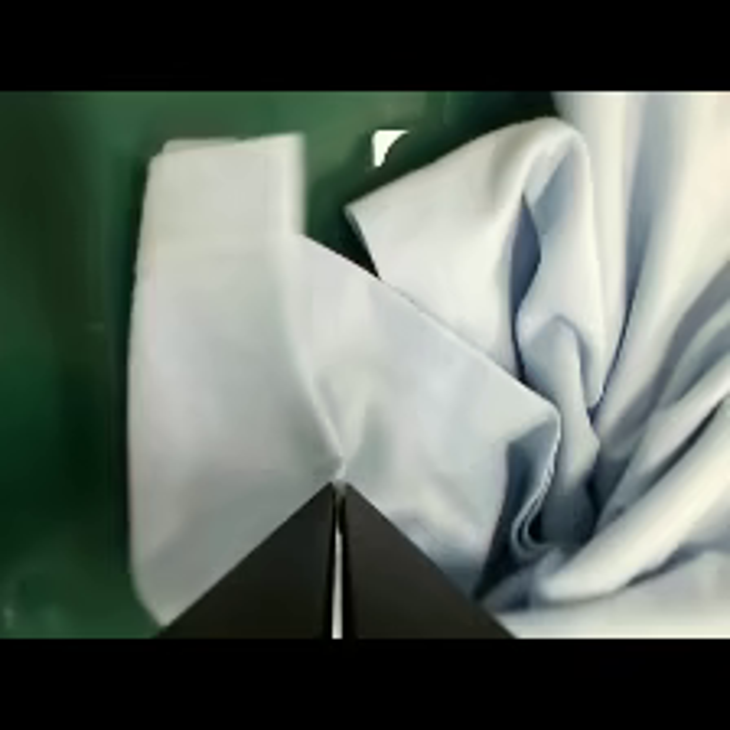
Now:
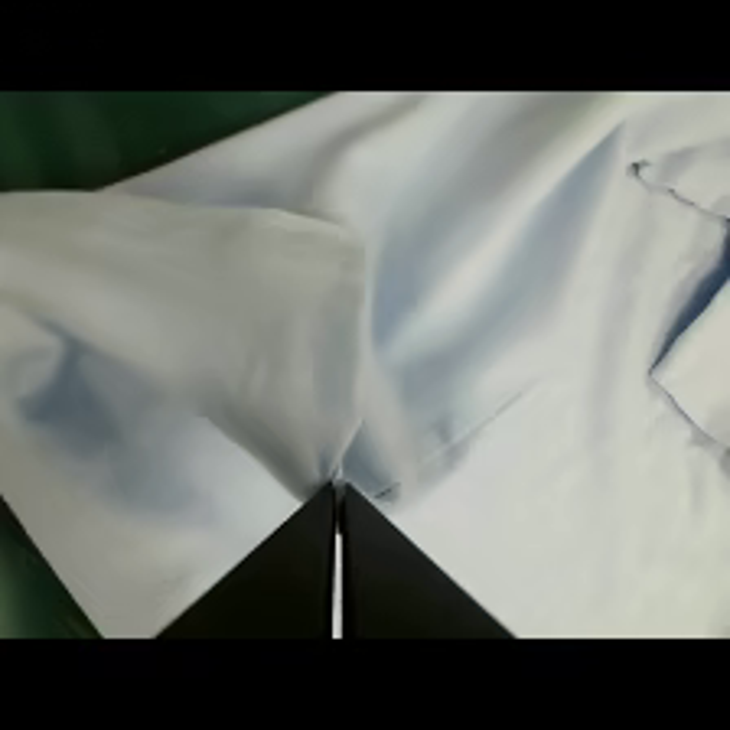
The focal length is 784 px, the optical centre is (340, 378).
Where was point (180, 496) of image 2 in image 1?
out of view
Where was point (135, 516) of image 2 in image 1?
out of view
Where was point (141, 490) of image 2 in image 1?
out of view
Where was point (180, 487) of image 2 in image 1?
out of view
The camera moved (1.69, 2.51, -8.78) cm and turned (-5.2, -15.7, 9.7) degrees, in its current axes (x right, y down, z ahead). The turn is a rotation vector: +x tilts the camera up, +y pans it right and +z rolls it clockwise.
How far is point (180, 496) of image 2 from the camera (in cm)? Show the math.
Same point in image 1: out of view, so can't triangulate
Depth by eye ≈ 25.6 cm
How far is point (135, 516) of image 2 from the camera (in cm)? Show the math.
Same point in image 1: out of view, so can't triangulate
Depth by eye ≈ 25.1 cm
